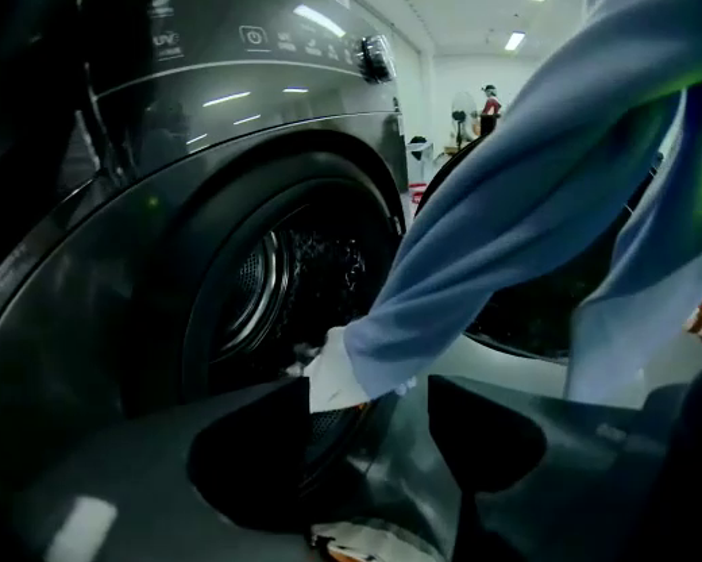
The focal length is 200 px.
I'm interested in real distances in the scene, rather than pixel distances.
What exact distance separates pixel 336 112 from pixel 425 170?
1.371 meters

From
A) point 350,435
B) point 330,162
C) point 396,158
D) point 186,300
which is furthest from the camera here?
point 350,435

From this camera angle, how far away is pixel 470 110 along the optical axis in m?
2.337

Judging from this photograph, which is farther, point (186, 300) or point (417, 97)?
point (417, 97)

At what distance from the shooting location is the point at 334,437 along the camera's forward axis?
300 mm

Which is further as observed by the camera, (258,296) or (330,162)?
(258,296)

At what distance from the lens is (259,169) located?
0.111 metres

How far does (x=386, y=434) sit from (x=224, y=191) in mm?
586

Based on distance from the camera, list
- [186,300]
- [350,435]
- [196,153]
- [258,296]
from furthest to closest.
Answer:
[258,296] → [350,435] → [186,300] → [196,153]

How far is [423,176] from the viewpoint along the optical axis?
1.206 m

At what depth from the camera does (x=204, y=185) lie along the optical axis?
82 millimetres

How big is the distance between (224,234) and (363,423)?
16.59 inches

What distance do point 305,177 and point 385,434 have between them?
0.575 metres

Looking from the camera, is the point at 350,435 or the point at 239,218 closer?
the point at 239,218

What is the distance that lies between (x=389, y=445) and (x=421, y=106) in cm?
469.2

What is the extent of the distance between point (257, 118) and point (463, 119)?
3.916m

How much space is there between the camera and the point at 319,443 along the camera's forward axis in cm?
27.5

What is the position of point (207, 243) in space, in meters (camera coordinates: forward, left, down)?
(0.098, 0.078, -0.020)

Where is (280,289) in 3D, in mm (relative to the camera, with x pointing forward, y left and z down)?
(660, 234, 29)

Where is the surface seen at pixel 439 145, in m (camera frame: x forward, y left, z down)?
(3.729, -1.896, -3.012)

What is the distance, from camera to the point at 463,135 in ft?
8.885

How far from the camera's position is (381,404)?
46.7cm

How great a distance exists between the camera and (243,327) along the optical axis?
1.913 feet
